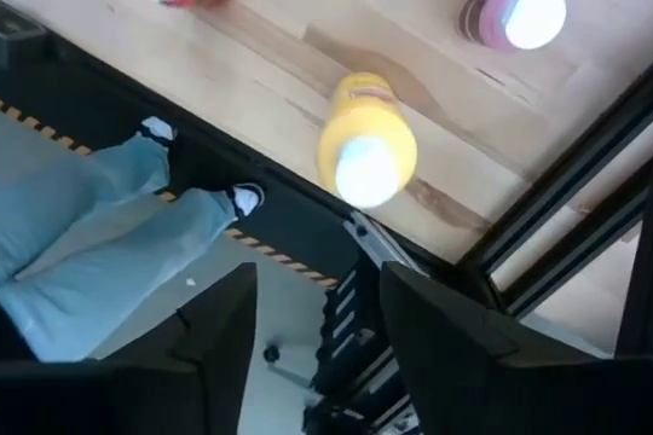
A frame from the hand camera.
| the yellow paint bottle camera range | 17 cm |
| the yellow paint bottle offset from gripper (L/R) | right: 2 cm |
